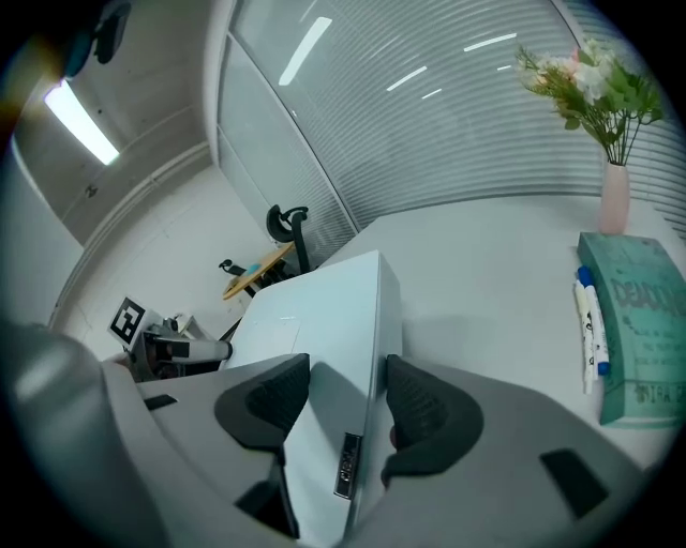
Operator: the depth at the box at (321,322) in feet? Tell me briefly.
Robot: About 0.4 feet.
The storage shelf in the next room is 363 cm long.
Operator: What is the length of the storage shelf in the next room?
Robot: The storage shelf in the next room is 363 cm long.
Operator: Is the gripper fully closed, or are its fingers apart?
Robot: Fingers apart, partly open
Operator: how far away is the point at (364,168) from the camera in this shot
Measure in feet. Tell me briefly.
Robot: That's 2.1 feet.
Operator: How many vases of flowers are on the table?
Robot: There is one vase of flowers on the table.
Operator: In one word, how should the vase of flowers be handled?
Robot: Gently
